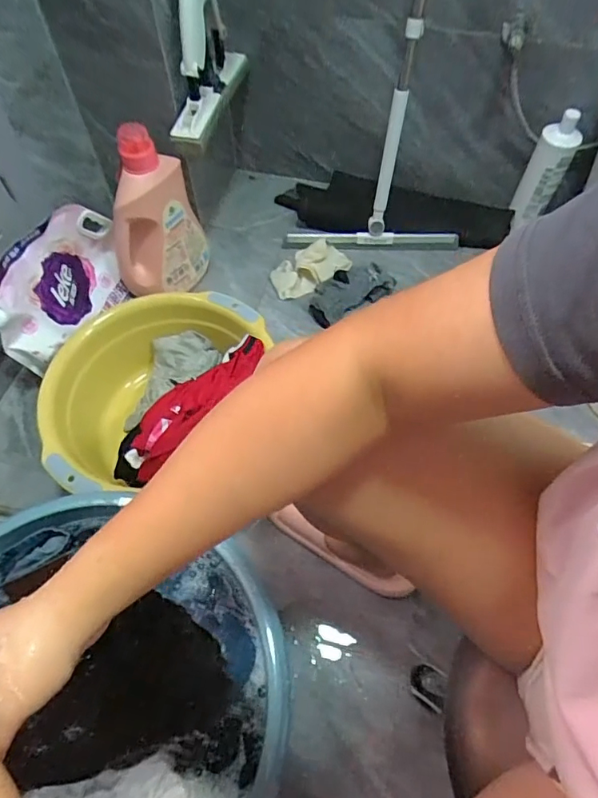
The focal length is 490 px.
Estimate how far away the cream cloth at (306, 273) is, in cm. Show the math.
Opposite edges: (276, 293), (343, 252)
Physical size: about 16.6 cm
Size in the image = sqrt((343 - 276)^2 + (293 - 252)^2) = 79 px
Distance = focal length * physical size / size in the image = 490 * 16.6 / 79 = 103.0 cm
